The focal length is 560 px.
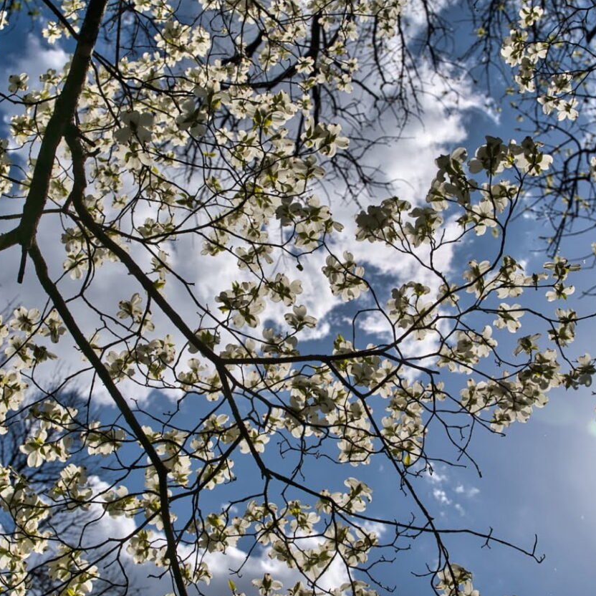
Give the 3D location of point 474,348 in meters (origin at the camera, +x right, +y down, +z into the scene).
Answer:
(0.95, 0.27, 3.01)

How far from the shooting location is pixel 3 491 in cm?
285

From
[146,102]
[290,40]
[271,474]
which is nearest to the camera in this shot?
[271,474]

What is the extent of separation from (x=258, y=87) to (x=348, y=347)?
8.84ft

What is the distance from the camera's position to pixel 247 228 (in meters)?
3.22

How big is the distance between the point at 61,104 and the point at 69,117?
0.21 feet

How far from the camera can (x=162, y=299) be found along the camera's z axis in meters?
2.63

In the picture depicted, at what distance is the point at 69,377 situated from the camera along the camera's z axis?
262 cm

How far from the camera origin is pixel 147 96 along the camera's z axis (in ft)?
13.0

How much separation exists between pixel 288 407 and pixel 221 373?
342mm

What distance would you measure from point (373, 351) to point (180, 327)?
0.91 metres

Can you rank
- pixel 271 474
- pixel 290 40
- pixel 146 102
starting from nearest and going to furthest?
pixel 271 474
pixel 146 102
pixel 290 40

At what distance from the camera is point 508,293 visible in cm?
282

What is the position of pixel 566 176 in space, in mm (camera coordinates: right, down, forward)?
(2447, -1106, 5123)

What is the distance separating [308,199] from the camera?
8.52 feet

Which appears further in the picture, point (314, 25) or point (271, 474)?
point (314, 25)

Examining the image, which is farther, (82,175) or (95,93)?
(95,93)

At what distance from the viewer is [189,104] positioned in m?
2.16

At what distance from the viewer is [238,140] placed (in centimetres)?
428

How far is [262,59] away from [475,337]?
317 cm

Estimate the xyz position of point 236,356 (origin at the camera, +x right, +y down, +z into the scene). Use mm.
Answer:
(-316, 299, 2874)

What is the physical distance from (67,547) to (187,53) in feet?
10.9

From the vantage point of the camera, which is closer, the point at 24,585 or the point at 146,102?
the point at 24,585
